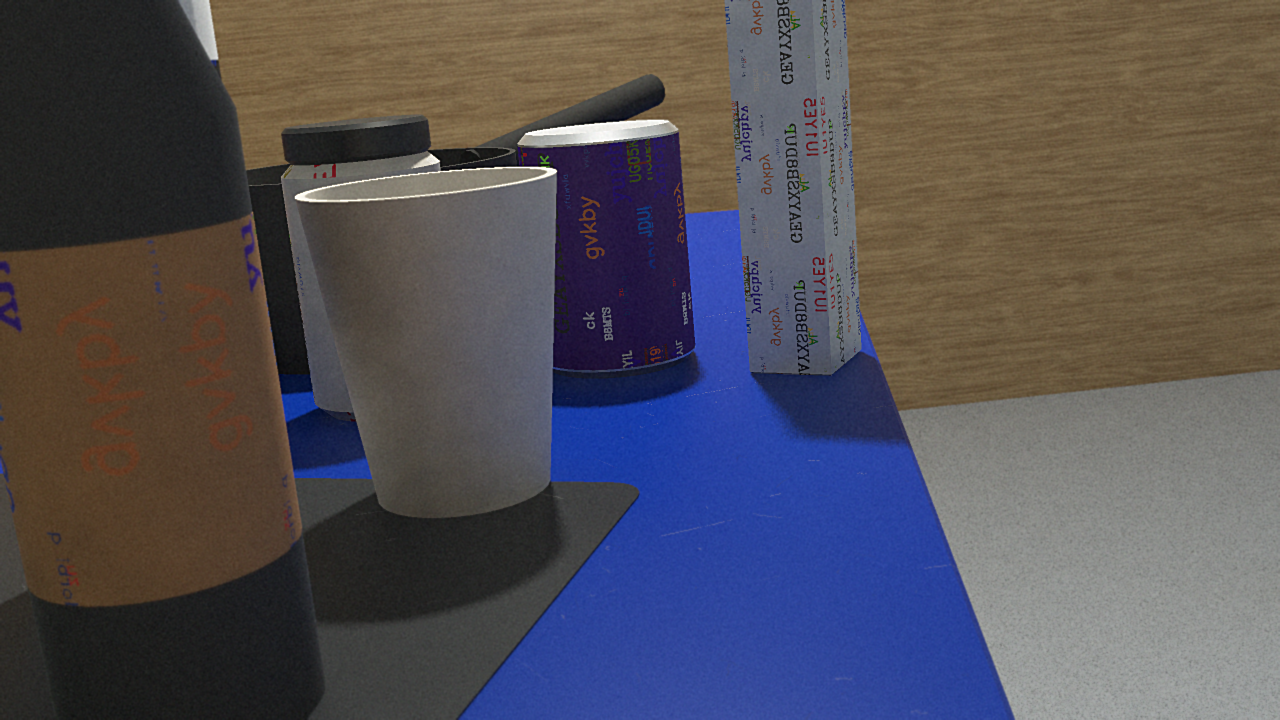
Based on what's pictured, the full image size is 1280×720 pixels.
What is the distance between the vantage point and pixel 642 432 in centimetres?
50.2

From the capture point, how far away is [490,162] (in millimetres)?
666

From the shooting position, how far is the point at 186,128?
10.34 inches

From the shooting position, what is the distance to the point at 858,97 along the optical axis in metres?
3.035

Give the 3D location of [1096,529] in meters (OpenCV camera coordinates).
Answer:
(0.835, 0.310, 2.383)

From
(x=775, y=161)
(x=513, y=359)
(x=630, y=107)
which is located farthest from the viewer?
(x=630, y=107)

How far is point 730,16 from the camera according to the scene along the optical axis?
0.539 metres

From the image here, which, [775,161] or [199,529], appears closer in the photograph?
[199,529]

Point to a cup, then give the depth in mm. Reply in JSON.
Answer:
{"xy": [443, 330], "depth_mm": 403}

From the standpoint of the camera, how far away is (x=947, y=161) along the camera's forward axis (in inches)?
121.59

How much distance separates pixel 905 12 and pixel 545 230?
9.076 feet

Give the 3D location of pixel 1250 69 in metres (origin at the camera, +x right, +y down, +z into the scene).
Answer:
(1.454, -0.692, 3.104)

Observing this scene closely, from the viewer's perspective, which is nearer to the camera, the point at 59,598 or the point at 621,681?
the point at 59,598

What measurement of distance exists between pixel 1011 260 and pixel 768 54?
275.7cm

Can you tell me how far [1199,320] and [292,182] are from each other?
310.8 cm

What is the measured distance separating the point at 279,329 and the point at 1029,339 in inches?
110.28

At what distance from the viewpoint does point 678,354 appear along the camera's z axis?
23.48 inches

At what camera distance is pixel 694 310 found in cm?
72.2
